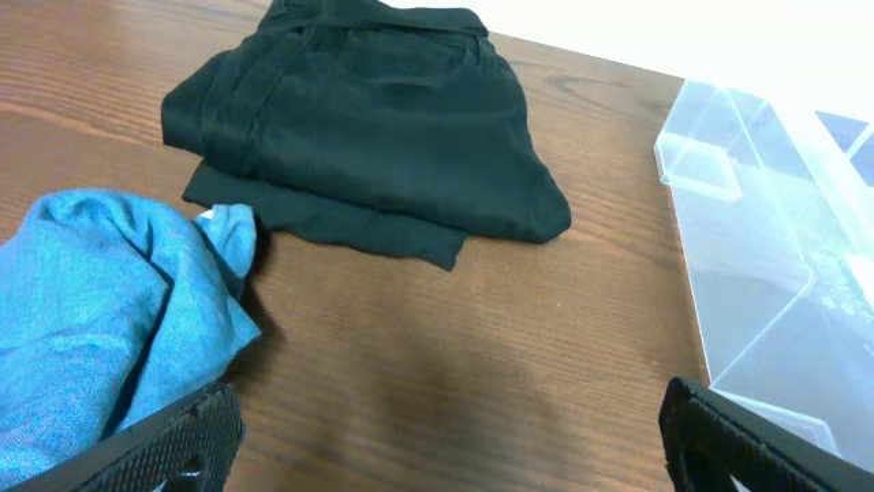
> Pushing the container seen at x=766, y=163 from its left side in the image, would it travel toward the edge or the middle of the photo?
The edge.
> Tapping the container seen at x=766, y=163 on its left edge sends it which way, away from the centre or toward the centre of the image?
Away from the centre.
